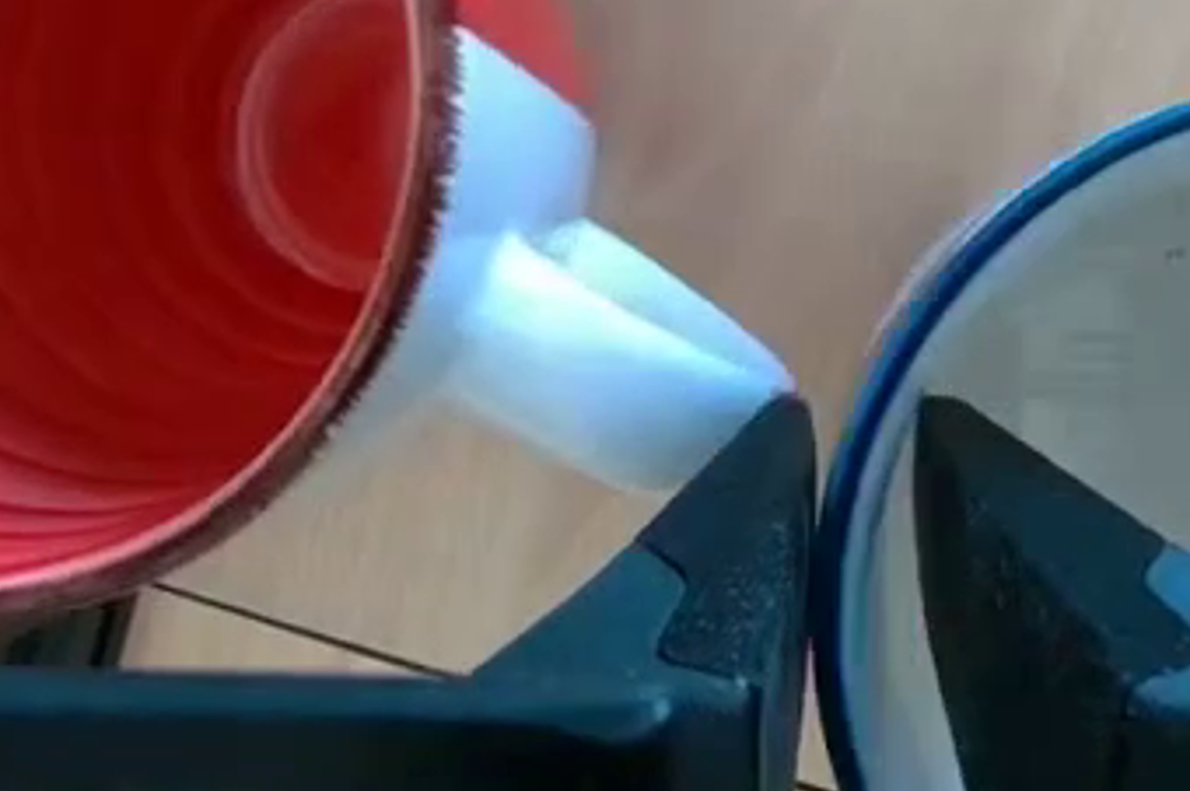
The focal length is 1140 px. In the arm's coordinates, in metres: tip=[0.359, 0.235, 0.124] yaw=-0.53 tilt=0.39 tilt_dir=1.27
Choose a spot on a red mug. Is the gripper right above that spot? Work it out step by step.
Red mug: at (106, 138)
Spot straight below the gripper: (861, 372)
Offset right in the image ≈ -0.096 m
Offset up in the image ≈ 0.034 m
Image right, in the arm's axes = (cos(yaw), sin(yaw)) = (cos(-0.53), sin(-0.53)) = (0.863, -0.506)
Image up, in the arm's axes = (-sin(yaw), cos(yaw)) = (0.506, 0.863)
Move = offset right × image right + offset up × image up = -0.096 × (0.863, -0.506) + 0.034 × (0.506, 0.863) = (-0.066, 0.078) m
New position = tip + move = (0.359, 0.235) + (-0.066, 0.078) = (0.293, 0.313) m
Length of the move = √((-0.066)² + 0.078²) = 0.102 m
Lined up (within 0.02 m)? 0.102 ≥ 0.02, so no
